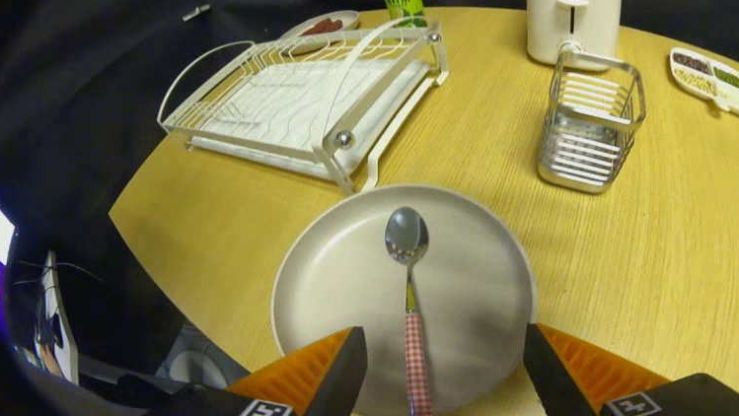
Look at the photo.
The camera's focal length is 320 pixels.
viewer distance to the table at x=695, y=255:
15 cm
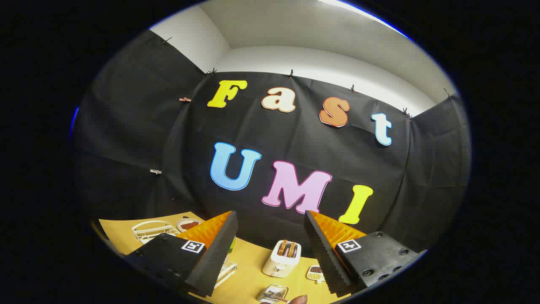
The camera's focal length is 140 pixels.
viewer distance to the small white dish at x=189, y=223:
60 cm
